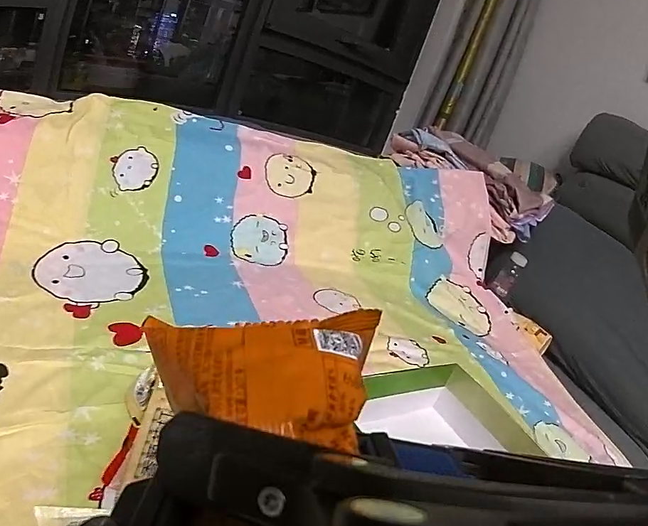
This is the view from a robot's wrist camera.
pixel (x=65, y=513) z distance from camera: 24 cm
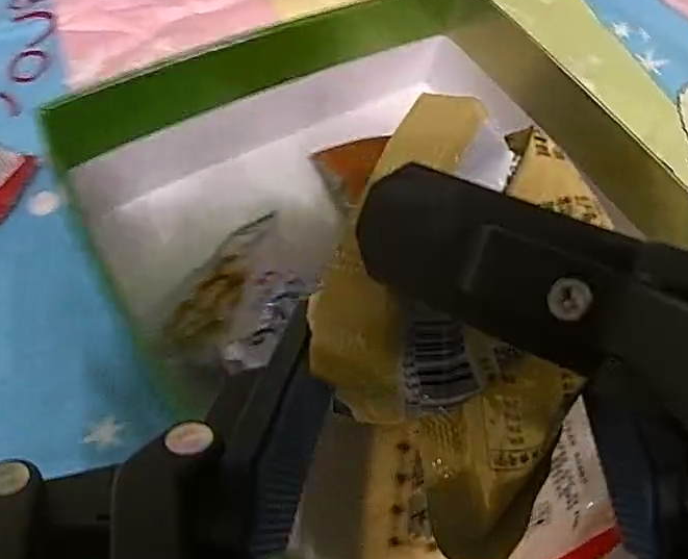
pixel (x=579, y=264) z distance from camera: 7 cm
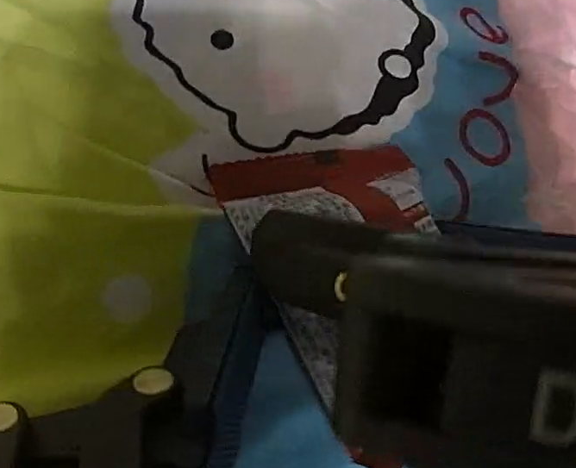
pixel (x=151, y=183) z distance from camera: 12 cm
